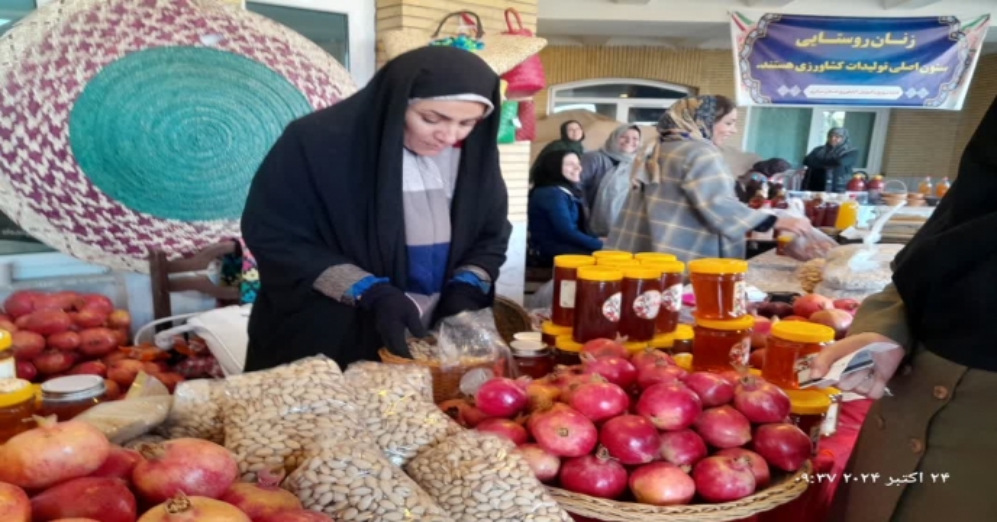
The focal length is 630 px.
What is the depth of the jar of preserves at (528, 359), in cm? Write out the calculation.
Edge pixels: (513, 358), (552, 359)
Actual size: about 8.4 cm
Size in pixels = sqrt((552 - 513)^2 + (359 - 358)^2) = 39 px
Distance = focal length * actual size / size in pixels = 630 * 8.4 / 39 = 135.7 cm
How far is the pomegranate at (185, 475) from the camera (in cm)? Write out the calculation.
Edge pixels: (131, 475), (238, 465)
Actual size: about 10.6 cm
Size in pixels = sqrt((238 - 131)^2 + (475 - 465)^2) = 107 px
Distance = focal length * actual size / size in pixels = 630 * 10.6 / 107 = 62.4 cm
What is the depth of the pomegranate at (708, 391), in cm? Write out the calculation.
Edge pixels: (685, 384), (733, 384)
Actual size: about 7.9 cm
Size in pixels = 733 - 685 = 48 px
Distance = focal length * actual size / size in pixels = 630 * 7.9 / 48 = 103.7 cm
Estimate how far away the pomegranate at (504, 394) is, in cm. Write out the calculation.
Edge pixels: (474, 397), (528, 397)
Actual size: about 9.0 cm
Size in pixels = 528 - 474 = 54 px
Distance = focal length * actual size / size in pixels = 630 * 9.0 / 54 = 105.0 cm
